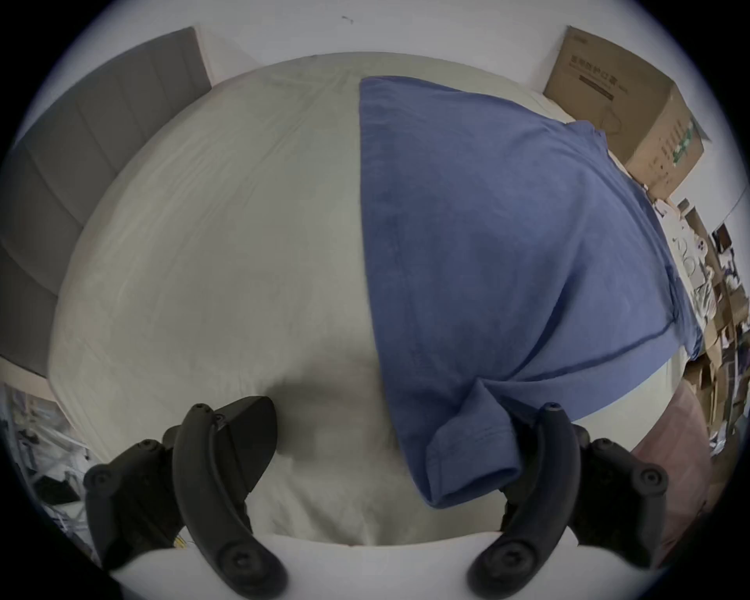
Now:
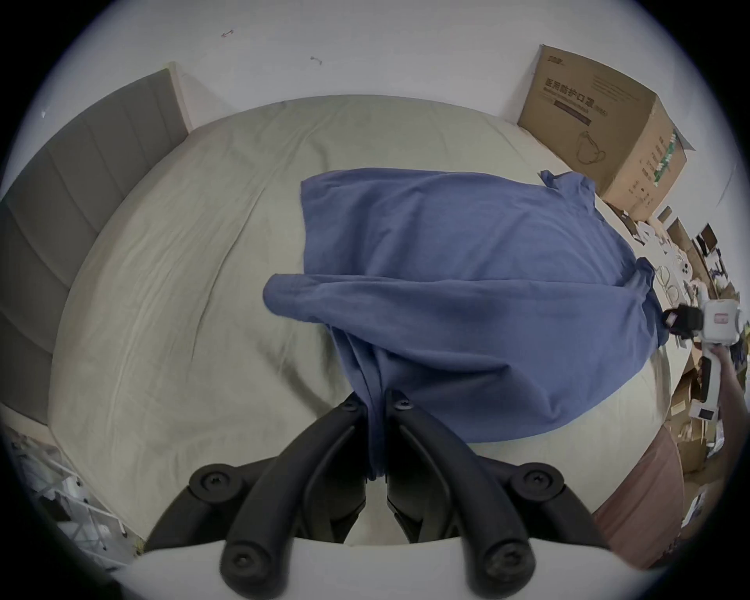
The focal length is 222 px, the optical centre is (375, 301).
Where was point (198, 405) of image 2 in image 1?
[243, 256]
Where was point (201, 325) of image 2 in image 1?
[258, 181]
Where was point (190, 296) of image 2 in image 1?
[244, 164]
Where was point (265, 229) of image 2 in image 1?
[331, 117]
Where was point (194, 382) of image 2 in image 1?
[241, 233]
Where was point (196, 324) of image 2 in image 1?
[251, 182]
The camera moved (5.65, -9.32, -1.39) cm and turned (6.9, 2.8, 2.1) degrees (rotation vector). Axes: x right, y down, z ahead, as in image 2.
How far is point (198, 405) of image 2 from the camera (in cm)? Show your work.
Same point in image 1: (243, 256)
Lens distortion: too large to triangulate
Depth by eye: about 12.8 cm
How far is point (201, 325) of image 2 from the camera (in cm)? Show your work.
Same point in image 1: (258, 181)
Lens distortion: too large to triangulate
Depth by eye: about 16.0 cm
